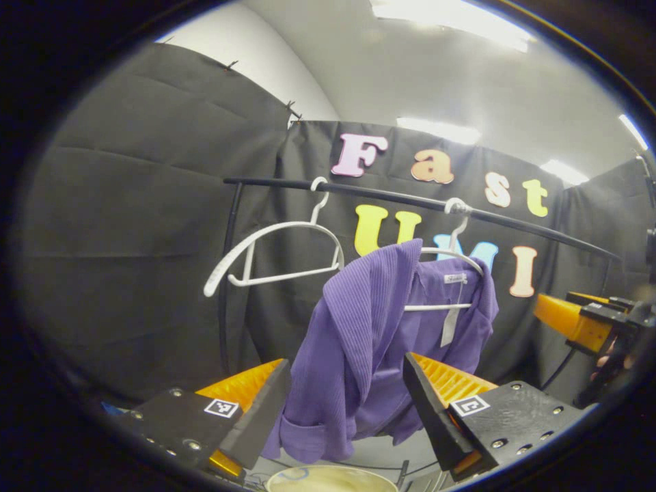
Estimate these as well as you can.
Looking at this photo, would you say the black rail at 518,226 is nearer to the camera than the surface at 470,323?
yes
